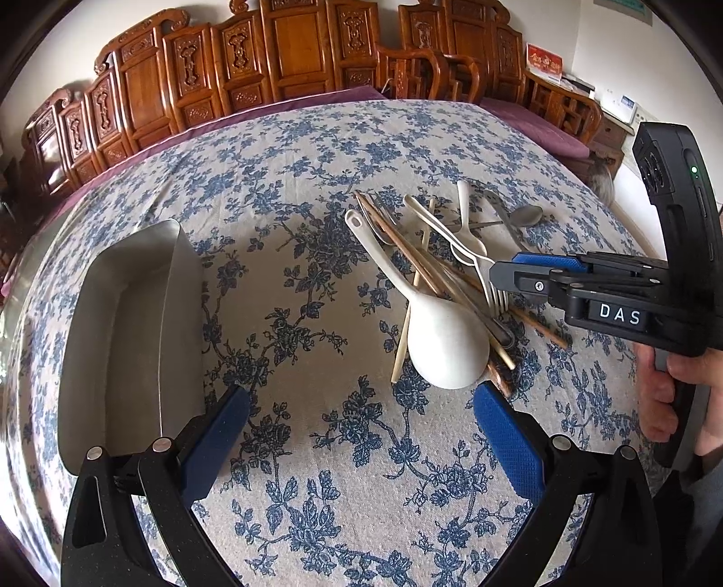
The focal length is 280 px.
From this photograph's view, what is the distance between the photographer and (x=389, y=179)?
298mm

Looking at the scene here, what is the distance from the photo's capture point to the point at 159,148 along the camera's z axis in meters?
0.739

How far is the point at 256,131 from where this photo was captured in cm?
41.5

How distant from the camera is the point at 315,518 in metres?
0.126

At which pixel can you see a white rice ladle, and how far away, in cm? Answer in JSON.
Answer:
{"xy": [440, 345], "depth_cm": 16.3}

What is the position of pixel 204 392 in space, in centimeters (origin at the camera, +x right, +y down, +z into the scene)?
(-11.1, 6.0, 16.7)

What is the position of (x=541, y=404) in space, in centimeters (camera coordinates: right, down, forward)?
(12.8, 6.9, 15.8)

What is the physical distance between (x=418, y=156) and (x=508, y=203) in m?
0.138

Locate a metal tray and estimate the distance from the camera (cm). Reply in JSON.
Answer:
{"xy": [130, 324], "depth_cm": 19.5}

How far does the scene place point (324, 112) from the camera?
452 mm

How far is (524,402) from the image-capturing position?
16.1cm

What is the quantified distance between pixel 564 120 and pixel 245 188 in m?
1.405

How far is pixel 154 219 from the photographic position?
28.3cm

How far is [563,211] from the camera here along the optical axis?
28.3cm

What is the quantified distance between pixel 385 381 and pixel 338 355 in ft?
0.118

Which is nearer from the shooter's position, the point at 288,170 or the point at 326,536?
the point at 326,536

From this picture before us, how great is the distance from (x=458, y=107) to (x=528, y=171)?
308 millimetres

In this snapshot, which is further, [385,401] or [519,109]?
[519,109]

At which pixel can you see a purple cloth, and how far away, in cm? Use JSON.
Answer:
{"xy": [533, 122], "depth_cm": 76.2}

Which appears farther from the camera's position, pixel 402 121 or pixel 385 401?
pixel 402 121
